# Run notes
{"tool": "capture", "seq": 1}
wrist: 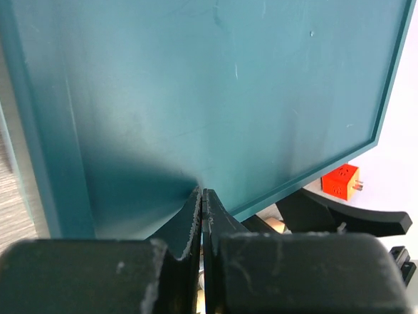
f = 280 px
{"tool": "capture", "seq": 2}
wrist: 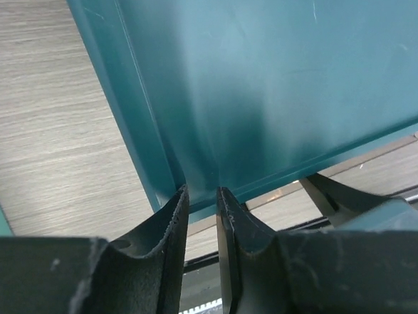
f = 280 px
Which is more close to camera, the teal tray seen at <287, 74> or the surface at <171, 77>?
the surface at <171, 77>

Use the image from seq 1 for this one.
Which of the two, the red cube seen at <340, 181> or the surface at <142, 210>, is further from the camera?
the red cube seen at <340, 181>

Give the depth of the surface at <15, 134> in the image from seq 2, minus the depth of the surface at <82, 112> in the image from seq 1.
16 centimeters

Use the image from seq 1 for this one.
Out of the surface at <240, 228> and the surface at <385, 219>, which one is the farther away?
the surface at <385, 219>

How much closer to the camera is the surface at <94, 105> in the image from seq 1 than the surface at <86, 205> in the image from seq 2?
22 centimeters

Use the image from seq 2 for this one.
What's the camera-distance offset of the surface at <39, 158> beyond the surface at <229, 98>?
10 centimeters

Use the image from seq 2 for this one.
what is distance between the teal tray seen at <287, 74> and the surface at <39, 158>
24 centimeters

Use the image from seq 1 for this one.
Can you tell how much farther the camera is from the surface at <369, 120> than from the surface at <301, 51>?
11 centimeters

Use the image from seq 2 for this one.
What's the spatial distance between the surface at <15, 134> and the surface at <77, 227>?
13 centimeters

